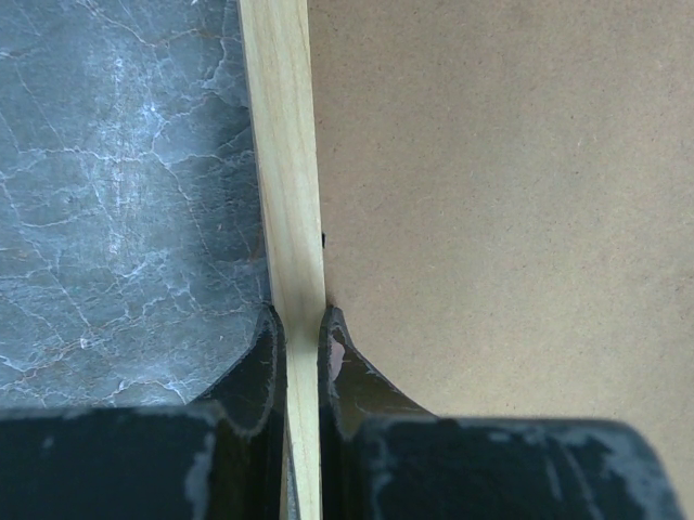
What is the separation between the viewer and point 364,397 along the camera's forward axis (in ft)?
0.27

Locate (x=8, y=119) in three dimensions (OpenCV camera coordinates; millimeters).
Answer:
(-86, -36, 112)

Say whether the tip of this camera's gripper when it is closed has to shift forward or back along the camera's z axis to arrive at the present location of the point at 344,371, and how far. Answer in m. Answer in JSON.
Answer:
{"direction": "back", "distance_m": 0.056}

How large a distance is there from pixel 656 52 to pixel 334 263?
110mm

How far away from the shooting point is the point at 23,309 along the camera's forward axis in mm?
133

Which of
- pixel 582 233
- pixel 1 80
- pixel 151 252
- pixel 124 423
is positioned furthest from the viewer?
pixel 582 233

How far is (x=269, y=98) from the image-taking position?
0.11 meters

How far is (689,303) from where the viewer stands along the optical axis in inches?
7.36

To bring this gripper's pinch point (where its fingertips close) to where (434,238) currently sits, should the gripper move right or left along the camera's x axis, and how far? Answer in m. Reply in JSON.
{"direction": "right", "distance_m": 0.040}

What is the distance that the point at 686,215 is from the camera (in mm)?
168

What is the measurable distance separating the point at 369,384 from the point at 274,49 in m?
0.08

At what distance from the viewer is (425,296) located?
6.21 inches

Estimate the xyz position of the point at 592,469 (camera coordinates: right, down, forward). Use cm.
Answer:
(1.6, 1.4, 3.2)

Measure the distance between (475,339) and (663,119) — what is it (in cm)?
9.0

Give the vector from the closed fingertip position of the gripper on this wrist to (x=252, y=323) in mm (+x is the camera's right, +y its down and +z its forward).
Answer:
(-18, 2, 5)

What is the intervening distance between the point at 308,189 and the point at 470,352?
0.298 feet

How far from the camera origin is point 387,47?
4.79 inches

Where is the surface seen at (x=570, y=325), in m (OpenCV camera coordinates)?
(0.082, 0.024, 0.178)

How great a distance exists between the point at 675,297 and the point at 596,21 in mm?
109

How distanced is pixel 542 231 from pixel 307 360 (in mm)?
96

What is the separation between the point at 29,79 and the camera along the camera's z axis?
0.361 ft

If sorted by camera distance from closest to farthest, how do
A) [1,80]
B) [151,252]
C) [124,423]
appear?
1. [124,423]
2. [1,80]
3. [151,252]

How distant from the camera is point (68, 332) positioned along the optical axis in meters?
0.14

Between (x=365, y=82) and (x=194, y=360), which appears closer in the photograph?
(x=365, y=82)

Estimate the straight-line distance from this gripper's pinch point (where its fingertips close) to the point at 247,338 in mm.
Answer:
23

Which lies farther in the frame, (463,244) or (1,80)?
(463,244)

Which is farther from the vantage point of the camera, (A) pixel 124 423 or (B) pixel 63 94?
(B) pixel 63 94
